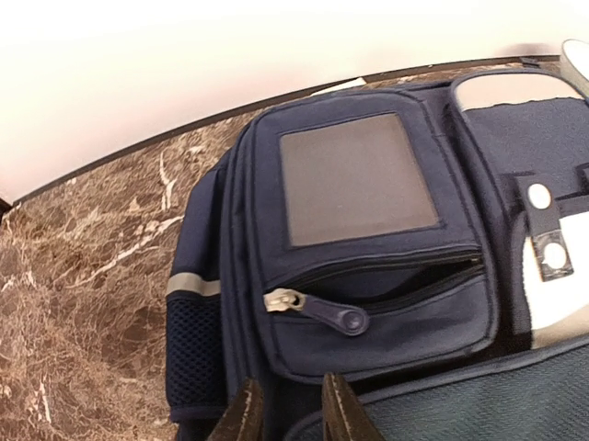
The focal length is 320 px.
Question: what is distance of the spot at (x=221, y=292) to the camera
In millimetres, please. Leave out the unit.
Answer: 153

Question: How far is the spot at (x=492, y=237) from me, looking through this camera (millimetres)? Leave out the unit.
Answer: 139

Question: If you measured straight from the spot at (x=266, y=87) to the spot at (x=300, y=144) with a ruler, what would you get (millimetres)? Leave out the unit.
Answer: 164

Question: Find the depth of the spot at (x=445, y=348). In millimetres, please. Leave out the unit.
Answer: 119

Question: Which sits further from the lens, the spot at (x=266, y=87) or the spot at (x=171, y=365)?
Answer: spot at (x=266, y=87)

Question: Report the depth value at the spot at (x=300, y=144). In millimetres, please. Leave out the unit.
Answer: 184

